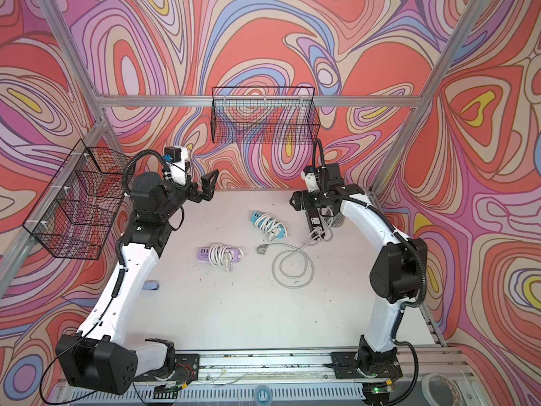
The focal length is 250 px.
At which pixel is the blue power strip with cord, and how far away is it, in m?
(275, 229), 0.996 m
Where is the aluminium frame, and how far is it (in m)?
(417, 101), 0.910 m
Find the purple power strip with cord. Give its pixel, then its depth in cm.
(218, 254), 92.5 cm
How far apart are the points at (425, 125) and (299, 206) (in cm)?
57.5
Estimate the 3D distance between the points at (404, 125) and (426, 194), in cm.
29.7
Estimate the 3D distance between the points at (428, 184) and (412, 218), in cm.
15.1
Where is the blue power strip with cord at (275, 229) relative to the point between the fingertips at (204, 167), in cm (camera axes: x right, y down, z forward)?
23.2, 19.2, 31.0
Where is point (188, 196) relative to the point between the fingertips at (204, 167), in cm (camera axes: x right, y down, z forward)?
-3.0, 8.5, -6.2
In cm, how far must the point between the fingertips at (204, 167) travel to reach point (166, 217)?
18.9
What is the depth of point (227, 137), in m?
1.05
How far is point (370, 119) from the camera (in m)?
1.00
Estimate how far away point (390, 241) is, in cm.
52.8
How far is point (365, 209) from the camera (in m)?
0.61
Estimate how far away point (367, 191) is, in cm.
124.1
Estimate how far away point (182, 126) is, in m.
1.01
